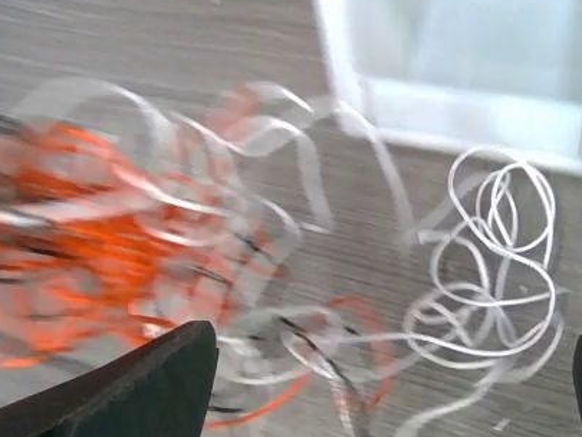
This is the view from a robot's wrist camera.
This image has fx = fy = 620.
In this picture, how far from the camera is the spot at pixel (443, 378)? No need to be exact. About 261 mm
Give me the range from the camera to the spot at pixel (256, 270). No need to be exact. About 321 mm
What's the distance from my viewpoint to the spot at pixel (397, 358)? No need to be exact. About 274 mm
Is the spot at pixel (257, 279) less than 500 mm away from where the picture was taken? Yes
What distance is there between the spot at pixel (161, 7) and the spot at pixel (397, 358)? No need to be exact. About 251 mm
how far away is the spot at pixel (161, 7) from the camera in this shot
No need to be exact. About 391 mm
